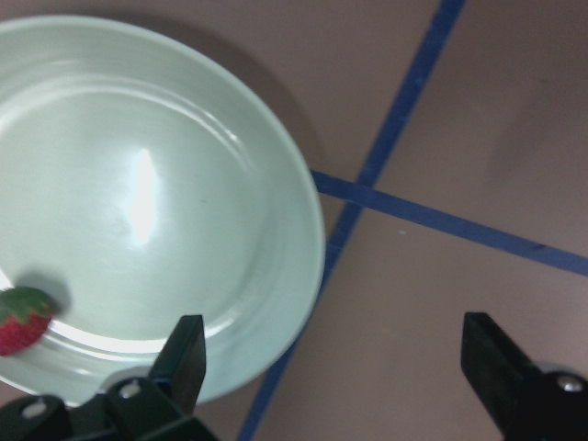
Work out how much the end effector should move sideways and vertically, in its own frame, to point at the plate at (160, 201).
Left by 78 mm; up by 37 mm
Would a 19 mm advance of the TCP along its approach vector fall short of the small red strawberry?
Yes
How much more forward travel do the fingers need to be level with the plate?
Around 48 mm
